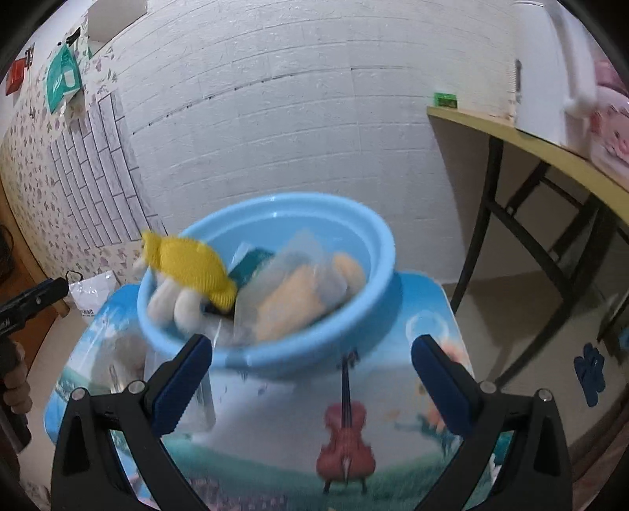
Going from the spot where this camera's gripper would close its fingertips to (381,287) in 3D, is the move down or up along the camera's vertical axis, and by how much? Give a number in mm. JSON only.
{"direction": "up", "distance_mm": 21}

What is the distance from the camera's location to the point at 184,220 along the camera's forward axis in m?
0.709

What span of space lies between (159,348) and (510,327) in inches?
42.89

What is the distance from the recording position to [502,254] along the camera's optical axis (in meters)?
0.755

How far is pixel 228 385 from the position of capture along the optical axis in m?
0.208

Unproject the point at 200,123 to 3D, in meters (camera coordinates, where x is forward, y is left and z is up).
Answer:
(0.522, 0.302, 0.382)

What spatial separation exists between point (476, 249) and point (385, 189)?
0.340 m

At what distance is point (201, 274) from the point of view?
19.6 centimetres

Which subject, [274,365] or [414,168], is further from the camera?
[414,168]

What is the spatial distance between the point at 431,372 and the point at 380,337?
0.155 metres

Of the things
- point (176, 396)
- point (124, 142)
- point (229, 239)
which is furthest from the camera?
point (124, 142)

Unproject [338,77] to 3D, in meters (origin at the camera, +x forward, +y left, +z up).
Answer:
(0.457, -0.064, 0.456)

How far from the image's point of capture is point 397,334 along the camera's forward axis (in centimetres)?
23.2

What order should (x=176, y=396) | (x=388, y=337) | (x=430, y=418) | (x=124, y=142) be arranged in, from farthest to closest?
1. (x=124, y=142)
2. (x=388, y=337)
3. (x=430, y=418)
4. (x=176, y=396)

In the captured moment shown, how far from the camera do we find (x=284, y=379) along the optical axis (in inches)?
8.25

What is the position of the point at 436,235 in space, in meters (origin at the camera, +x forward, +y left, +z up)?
(0.726, -0.416, 0.098)

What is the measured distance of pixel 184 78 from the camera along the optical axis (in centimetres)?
43.2

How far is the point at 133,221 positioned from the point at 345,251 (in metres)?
0.862

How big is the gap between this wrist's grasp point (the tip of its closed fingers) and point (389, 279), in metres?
0.071

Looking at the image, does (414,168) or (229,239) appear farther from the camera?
(414,168)

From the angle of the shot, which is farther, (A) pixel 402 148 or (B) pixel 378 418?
(A) pixel 402 148

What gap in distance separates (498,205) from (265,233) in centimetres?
58.3

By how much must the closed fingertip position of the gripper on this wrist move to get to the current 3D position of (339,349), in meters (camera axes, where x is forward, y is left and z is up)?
(0.099, -0.027, -0.048)

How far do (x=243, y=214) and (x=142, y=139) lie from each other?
0.569 m

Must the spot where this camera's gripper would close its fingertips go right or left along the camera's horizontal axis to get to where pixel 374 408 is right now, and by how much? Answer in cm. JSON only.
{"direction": "right", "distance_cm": 5.2}

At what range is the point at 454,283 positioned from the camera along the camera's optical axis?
2.792ft

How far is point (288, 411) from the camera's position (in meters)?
0.183
